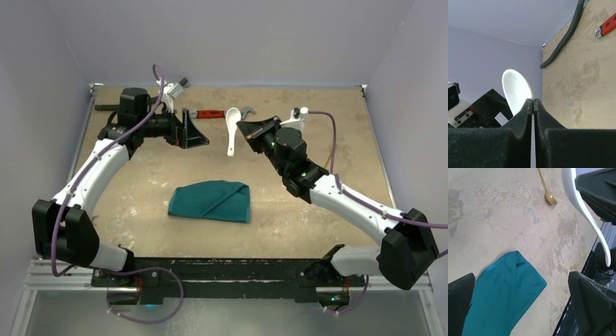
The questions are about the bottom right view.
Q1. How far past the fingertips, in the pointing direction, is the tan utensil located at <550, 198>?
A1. 15.9 inches

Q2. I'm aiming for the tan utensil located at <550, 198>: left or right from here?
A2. right

